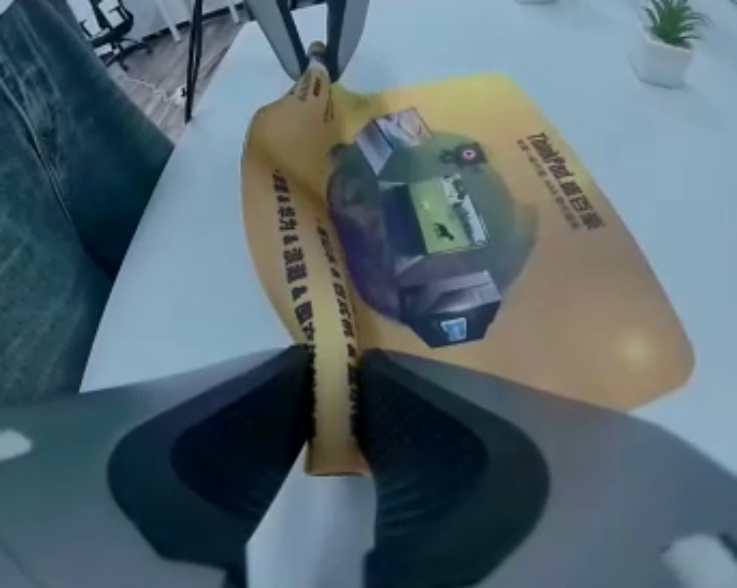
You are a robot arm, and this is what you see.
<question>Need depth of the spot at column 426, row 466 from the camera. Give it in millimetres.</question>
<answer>~82 millimetres</answer>
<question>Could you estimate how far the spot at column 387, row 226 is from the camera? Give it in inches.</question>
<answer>~7.8 inches</answer>
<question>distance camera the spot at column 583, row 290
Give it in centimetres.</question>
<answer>~16.2 centimetres</answer>
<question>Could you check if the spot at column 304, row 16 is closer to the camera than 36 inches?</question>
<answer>yes</answer>
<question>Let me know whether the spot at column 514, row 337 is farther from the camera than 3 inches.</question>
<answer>yes</answer>
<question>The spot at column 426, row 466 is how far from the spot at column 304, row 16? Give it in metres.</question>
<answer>~0.585 metres</answer>
